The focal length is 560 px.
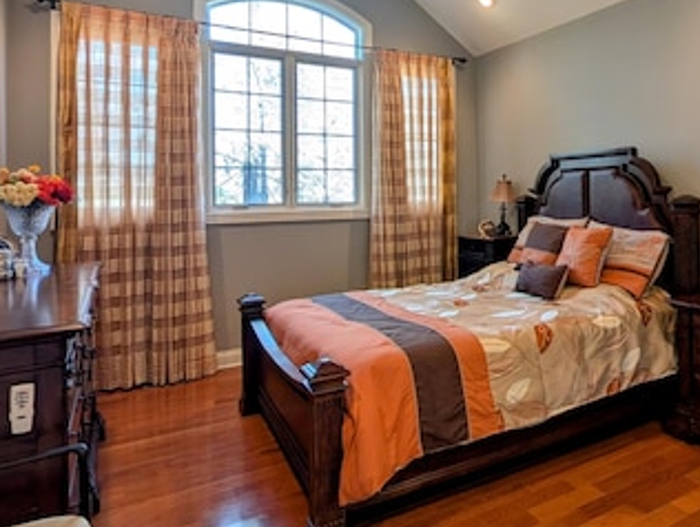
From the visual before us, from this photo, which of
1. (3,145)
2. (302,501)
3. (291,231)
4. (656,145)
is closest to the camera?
(302,501)

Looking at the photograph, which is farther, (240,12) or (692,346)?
(240,12)

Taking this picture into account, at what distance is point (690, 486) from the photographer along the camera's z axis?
2.47m

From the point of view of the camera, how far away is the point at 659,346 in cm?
299

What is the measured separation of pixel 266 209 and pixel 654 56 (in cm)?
327

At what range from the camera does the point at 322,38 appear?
493cm

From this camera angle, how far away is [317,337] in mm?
2848

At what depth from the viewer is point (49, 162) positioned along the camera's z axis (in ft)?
14.3

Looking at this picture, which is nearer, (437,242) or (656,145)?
(656,145)

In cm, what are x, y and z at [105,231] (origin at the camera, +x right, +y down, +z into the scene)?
(-158, -27, 441)

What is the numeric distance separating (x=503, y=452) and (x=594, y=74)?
2.85 m

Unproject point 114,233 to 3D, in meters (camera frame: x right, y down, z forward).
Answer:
(-1.53, -0.26, 4.43)

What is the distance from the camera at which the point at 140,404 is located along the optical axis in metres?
4.25

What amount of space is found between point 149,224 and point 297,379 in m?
2.44

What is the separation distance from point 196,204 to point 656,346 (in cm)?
335

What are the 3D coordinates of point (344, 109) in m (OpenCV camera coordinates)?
(0.00, -1.41, 5.10)

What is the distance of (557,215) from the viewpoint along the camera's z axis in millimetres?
4246

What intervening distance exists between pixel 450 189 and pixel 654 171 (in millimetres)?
2256

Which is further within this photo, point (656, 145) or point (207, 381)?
point (207, 381)

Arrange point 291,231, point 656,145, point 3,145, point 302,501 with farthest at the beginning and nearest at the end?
point 291,231 > point 3,145 > point 656,145 > point 302,501

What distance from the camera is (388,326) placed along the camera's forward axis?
9.46ft

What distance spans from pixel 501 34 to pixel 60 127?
3465 millimetres

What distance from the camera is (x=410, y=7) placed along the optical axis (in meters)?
5.12
